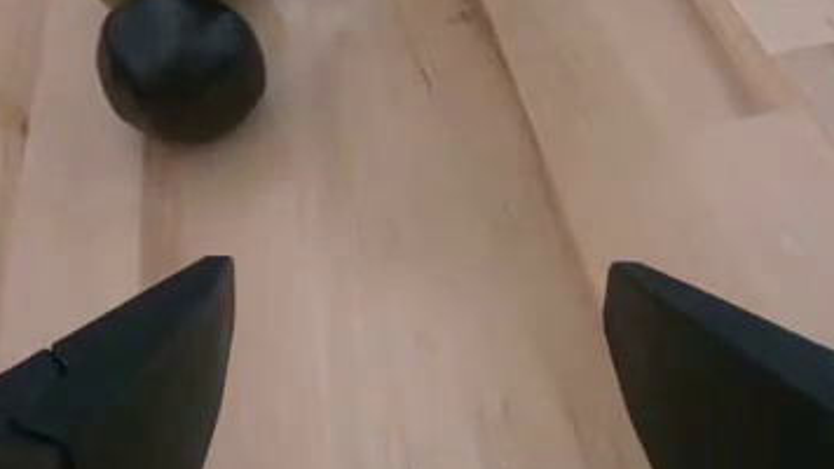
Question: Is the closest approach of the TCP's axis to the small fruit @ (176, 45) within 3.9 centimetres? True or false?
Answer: False

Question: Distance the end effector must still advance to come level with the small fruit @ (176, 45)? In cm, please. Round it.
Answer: Approx. 15 centimetres

